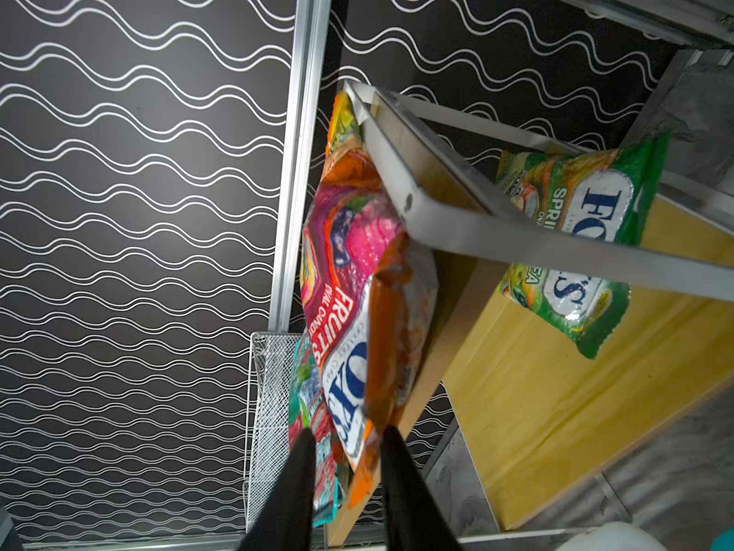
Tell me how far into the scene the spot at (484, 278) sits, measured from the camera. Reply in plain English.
The distance from the camera to the spot at (484, 278) is 99 mm.
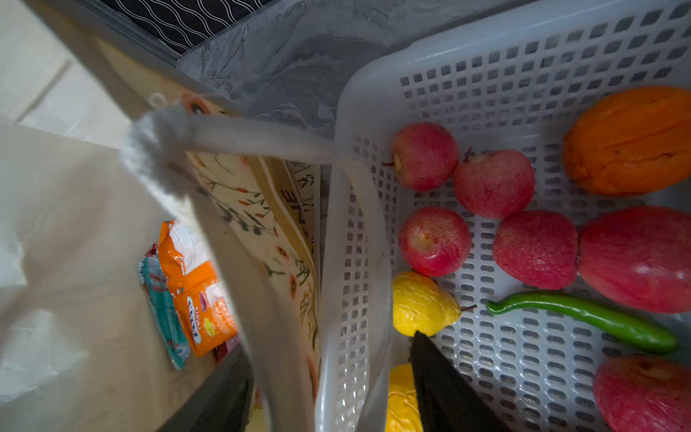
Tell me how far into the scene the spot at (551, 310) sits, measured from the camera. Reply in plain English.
The distance from the camera to the spot at (551, 310) is 190 mm.
